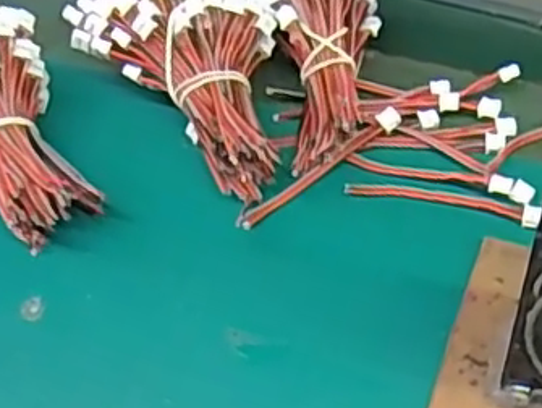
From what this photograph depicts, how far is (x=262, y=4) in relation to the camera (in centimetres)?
37.7

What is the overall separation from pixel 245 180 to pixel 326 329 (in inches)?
2.64

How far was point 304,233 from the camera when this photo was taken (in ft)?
1.14

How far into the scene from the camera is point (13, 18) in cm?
36.9

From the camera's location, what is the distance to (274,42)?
376 mm

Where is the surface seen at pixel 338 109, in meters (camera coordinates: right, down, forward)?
(0.027, -0.037, 0.357)

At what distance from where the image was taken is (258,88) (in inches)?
14.82

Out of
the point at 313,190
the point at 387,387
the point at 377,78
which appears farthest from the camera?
the point at 377,78

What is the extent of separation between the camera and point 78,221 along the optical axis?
35.8 centimetres

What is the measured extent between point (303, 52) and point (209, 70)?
0.04 meters

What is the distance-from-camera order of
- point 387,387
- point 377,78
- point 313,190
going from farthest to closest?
point 377,78 → point 313,190 → point 387,387

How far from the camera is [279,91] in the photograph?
0.38 m

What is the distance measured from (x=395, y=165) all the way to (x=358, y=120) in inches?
0.93

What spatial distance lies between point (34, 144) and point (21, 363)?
0.273 ft

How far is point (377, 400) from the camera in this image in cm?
30.4

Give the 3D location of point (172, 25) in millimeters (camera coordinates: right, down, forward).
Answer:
(-39, -71, 366)

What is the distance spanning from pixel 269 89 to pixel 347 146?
0.145 ft

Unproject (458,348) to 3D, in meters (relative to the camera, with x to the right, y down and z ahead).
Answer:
(0.065, 0.050, 0.308)

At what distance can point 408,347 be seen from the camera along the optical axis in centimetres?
31.5

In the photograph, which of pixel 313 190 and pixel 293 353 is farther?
pixel 313 190

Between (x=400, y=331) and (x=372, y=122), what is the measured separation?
8.8cm

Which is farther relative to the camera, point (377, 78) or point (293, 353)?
point (377, 78)
